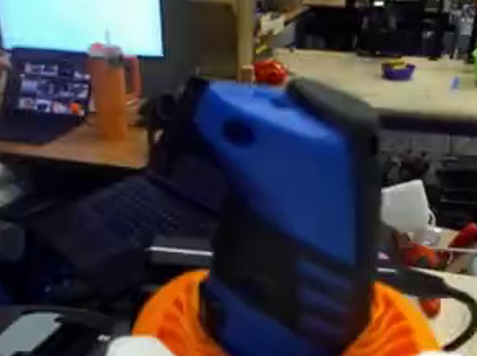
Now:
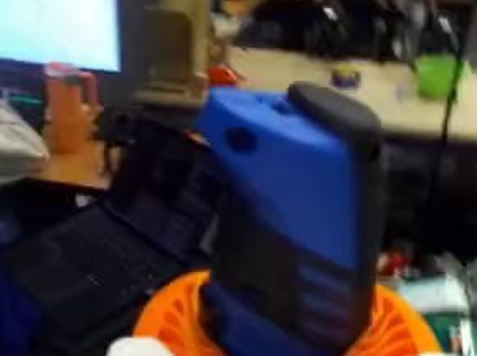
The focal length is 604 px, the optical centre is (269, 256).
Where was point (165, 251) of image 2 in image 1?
[213, 214]
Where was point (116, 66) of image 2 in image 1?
[160, 52]
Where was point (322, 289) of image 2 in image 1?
moved
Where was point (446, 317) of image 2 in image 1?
out of view
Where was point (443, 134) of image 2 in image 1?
out of view
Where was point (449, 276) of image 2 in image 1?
out of view
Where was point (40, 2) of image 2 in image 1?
out of view
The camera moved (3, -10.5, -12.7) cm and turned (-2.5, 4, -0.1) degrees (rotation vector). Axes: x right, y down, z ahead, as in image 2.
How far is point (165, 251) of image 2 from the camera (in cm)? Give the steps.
Same point in image 1: (213, 214)
Lens distortion: small
Without the rotation = (213, 214) rotated by (2.5, -4, 0.1) degrees = (170, 187)
Disparity in y = 187 - 251 = -64 px
Pixels from centre = 187 - 256 = -69 px
Depth = (focal length × move down - pixels from centre × move ahead) / disparity = (604 × (-10.5) - (-69) × (-12.7)) / (-64) = (-6342 - 876.3) / (-64) = -7218.3 / (-64) = 112.8 cm
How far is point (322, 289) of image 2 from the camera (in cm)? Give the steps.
Same point in image 1: it moved, so can't triangulate
Depth ≈ 15.5 cm
